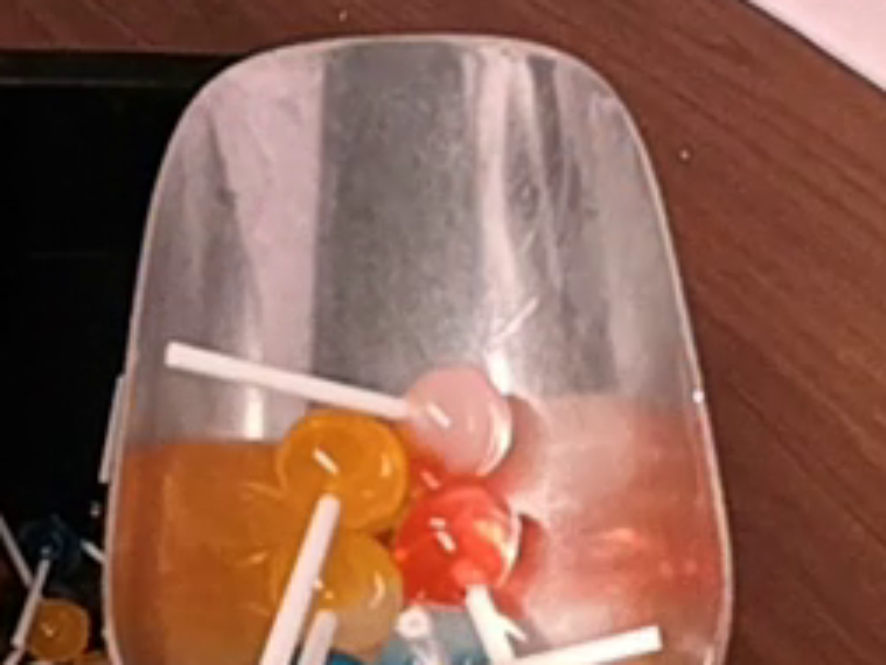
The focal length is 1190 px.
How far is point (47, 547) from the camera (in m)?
0.250
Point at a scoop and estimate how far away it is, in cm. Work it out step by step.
Position in the image: (414, 600)
Edge pixels: (106, 591), (730, 591)
Apparent size = 730 - 106 = 624 px
Physical size ≈ 5.6 cm
Depth = focal length × physical size / apparent size = 1190 × 5.6 / 624 = 10.7 cm
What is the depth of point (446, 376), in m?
0.125
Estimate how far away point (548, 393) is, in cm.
12.4
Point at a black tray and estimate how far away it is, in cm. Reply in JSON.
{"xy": [19, 155], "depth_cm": 24.7}
